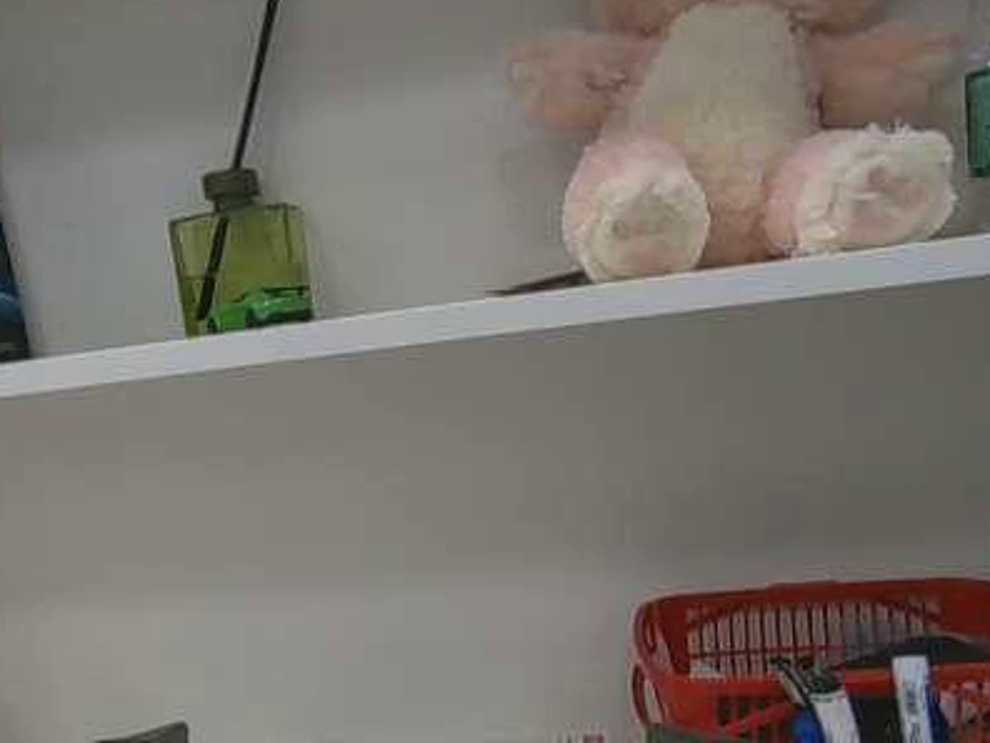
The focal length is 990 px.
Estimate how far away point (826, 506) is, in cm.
70.5
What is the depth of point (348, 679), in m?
0.803
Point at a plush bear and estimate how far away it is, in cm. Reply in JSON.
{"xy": [741, 88], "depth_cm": 54.9}
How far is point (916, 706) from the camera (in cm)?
50.7
